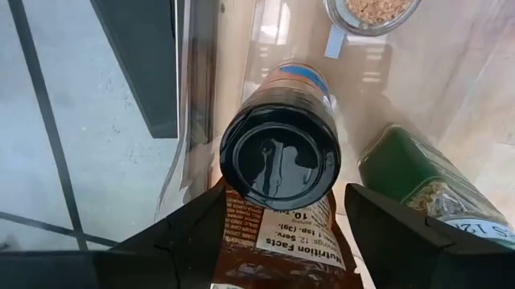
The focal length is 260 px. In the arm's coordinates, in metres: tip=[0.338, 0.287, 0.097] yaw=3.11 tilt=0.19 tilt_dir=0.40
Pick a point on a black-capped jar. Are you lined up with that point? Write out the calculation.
Black-capped jar: pixel (282, 156)
Going straight down, the gripper lands at: (295, 122)
Error right in the image ~ 0.001 m
Error up in the image ~ 0.025 m, ignoring height (the point only appears below the landing spot because of the viewpoint)
Image right, in the arm's axes = (cos(yaw), sin(yaw)) = (cos(3.11), sin(3.11)) = (-1.000, 0.032)
Image up, in the arm's axes = (-sin(yaw), cos(yaw)) = (-0.032, -1.000)
Move = error right * image right + error up * image up = 0.001 * (-1.000, 0.032) + 0.025 * (-0.032, -1.000) = (-0.002, -0.025) m
New position = tip + move = (0.338, 0.287) + (-0.002, -0.025) = (0.336, 0.262) m
Length of the move = sqrt((-0.002)**2 + (-0.025)**2) = 0.025 m
Lined up (within 0.02 m)? 0.025 >= 0.02, so no
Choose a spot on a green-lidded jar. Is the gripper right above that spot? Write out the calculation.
Green-lidded jar: pixel (418, 181)
Going straight down, the gripper lands at: (295, 122)
Error right in the image ~ 0.063 m
Error up in the image ~ -0.005 m
Image right, in the arm's axes = (cos(yaw), sin(yaw)) = (cos(3.11), sin(3.11)) = (-1.000, 0.032)
Image up, in the arm's axes = (-sin(yaw), cos(yaw)) = (-0.032, -1.000)
Move = error right * image right + error up * image up = 0.063 * (-1.000, 0.032) + (-0.005) * (-0.032, -1.000) = (-0.063, 0.007) m
New position = tip + move = (0.338, 0.287) + (-0.063, 0.007) = (0.275, 0.294) m
Length of the move = sqrt((-0.063)**2 + 0.007**2) = 0.063 m
Lined up (within 0.02 m)? 0.063 >= 0.02, so no
